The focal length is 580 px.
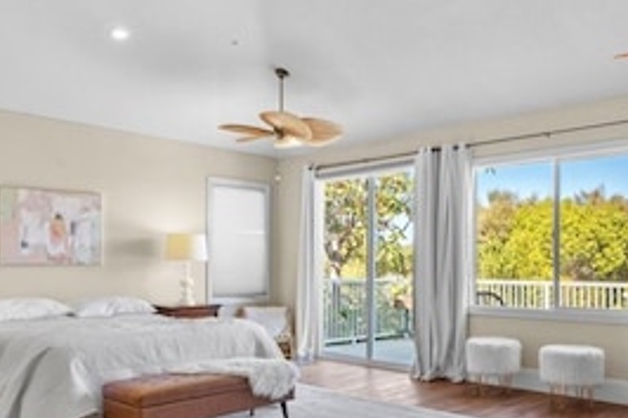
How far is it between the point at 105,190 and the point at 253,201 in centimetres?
201

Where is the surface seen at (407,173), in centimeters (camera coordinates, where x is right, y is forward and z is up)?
(108, 672, 38)

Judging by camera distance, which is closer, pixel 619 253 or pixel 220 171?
pixel 619 253

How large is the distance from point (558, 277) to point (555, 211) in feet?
2.09

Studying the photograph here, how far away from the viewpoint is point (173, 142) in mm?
6949

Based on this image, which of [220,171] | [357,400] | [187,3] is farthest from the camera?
[220,171]

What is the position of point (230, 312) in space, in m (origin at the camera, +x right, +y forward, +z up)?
(-1.04, 7.23, -1.33)

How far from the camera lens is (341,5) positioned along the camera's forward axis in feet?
13.2

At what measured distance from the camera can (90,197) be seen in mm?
6175

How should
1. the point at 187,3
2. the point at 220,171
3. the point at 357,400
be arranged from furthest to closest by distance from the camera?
the point at 220,171, the point at 357,400, the point at 187,3

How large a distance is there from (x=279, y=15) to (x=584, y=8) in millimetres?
2004

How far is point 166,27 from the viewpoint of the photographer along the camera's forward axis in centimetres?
433

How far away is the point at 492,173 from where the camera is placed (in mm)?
6046

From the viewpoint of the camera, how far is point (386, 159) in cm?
670

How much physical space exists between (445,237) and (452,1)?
2.65 metres

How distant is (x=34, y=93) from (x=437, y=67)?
3.56 meters

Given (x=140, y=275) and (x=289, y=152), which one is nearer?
(x=140, y=275)

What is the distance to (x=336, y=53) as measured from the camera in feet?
15.3

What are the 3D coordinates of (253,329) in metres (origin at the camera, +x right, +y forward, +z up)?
(-0.50, 4.82, -1.03)

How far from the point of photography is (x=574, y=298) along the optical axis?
5.39 metres

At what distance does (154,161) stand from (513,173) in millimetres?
3940

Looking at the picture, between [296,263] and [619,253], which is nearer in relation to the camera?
[619,253]

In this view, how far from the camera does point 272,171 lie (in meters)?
7.98
